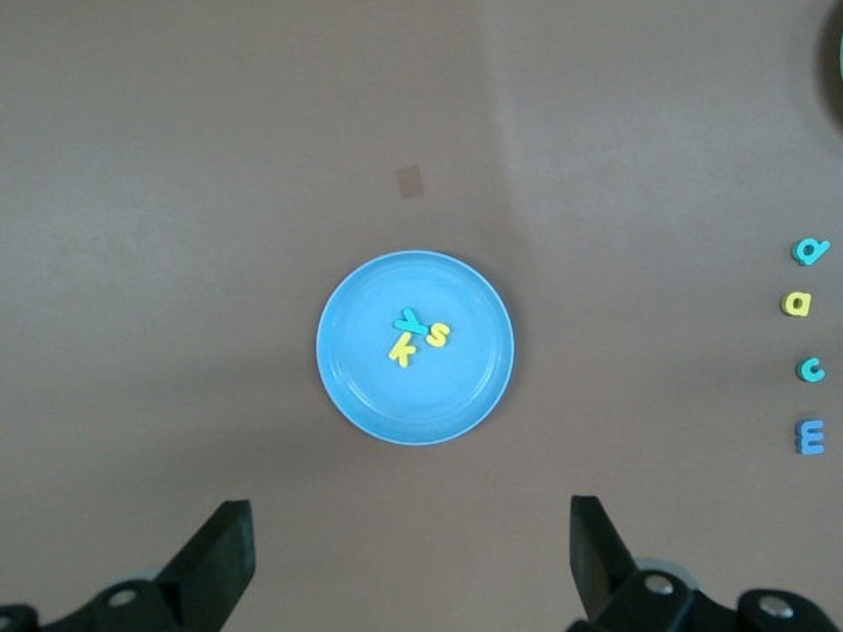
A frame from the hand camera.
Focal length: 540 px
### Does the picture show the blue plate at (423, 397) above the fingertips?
Yes.

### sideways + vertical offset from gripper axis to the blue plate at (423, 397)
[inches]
0.6 inches left, 2.7 inches down.

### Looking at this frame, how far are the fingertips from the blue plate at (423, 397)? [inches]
15.6 inches.

